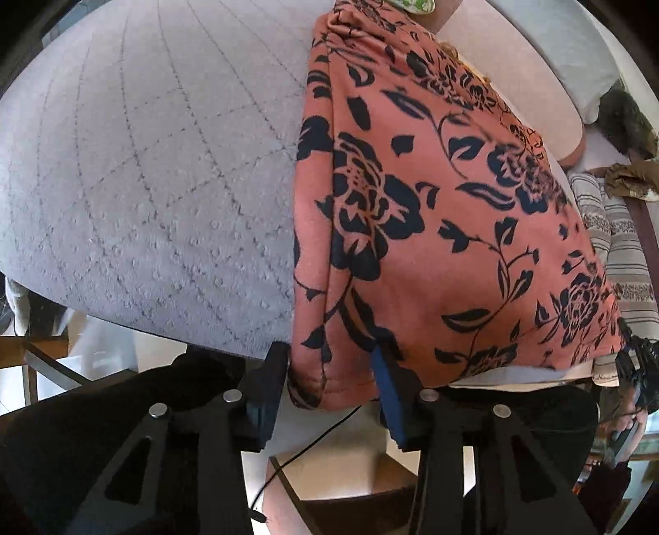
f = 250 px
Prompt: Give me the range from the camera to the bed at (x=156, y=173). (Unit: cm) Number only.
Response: 9.6

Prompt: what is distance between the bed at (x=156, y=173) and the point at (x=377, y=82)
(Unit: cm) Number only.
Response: 15.5

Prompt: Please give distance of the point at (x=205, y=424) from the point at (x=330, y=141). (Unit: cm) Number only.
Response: 12.8

